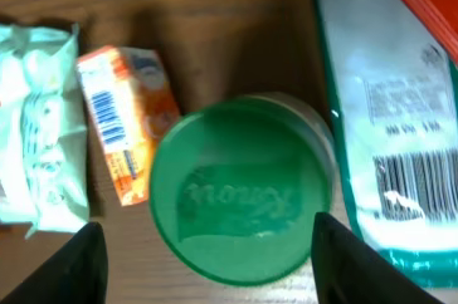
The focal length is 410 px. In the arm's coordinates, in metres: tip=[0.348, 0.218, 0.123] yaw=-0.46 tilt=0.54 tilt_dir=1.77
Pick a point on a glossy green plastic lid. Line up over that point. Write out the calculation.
Glossy green plastic lid: pixel (242, 177)
Going straight down, the gripper lands at: (247, 204)
Gap right in the image ≈ -0.002 m
Gap up in the image ≈ 0.009 m
Image right, in the arm's axes = (cos(yaw), sin(yaw)) = (cos(-0.46), sin(-0.46)) = (0.896, -0.444)
Image up, in the arm's axes = (-sin(yaw), cos(yaw)) = (0.444, 0.896)
Move = gap right × image right + gap up × image up = -0.002 × (0.896, -0.444) + 0.009 × (0.444, 0.896) = (0.002, 0.009) m
New position = tip + move = (0.348, 0.218) + (0.002, 0.009) = (0.350, 0.227) m
Distance to move = √(0.002² + 0.009²) = 0.009 m
Lined up already (within 0.02 m)? 0.009 < 0.02, so yes
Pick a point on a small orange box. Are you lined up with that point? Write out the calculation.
Small orange box: pixel (123, 79)
Going straight down, the gripper lands at: (247, 204)
Gap right in the image ≈ -0.066 m
Gap up in the image ≈ 0.045 m
Image right, in the arm's axes = (cos(yaw), sin(yaw)) = (cos(-0.46), sin(-0.46)) = (0.896, -0.444)
Image up, in the arm's axes = (-sin(yaw), cos(yaw)) = (0.444, 0.896)
Move = gap right × image right + gap up × image up = -0.066 × (0.896, -0.444) + 0.045 × (0.444, 0.896) = (-0.039, 0.070) m
New position = tip + move = (0.348, 0.218) + (-0.039, 0.070) = (0.309, 0.288) m
Distance to move = √((-0.039)² + 0.070²) = 0.080 m
Lined up (within 0.02 m)? 0.080 ≥ 0.02, so no
